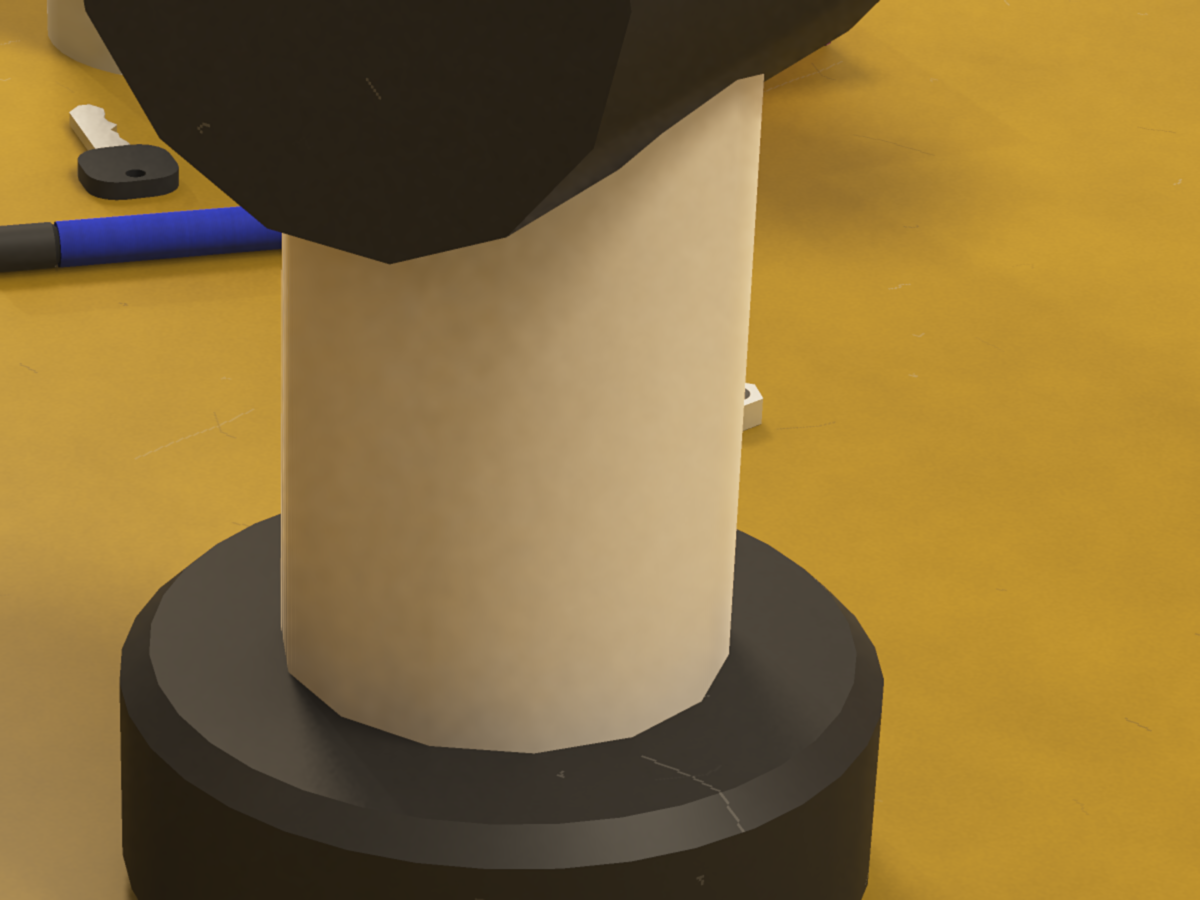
range to the key at (119, 160): 76 centimetres.
the spot at pixel (711, 632) depth from viewpoint: 52 centimetres.
depth order the spot at pixel (462, 580) vs the spot at pixel (962, 260) - farther: The spot at pixel (962, 260).
nearer the camera, the spot at pixel (614, 740) or the spot at pixel (114, 194): The spot at pixel (614, 740).
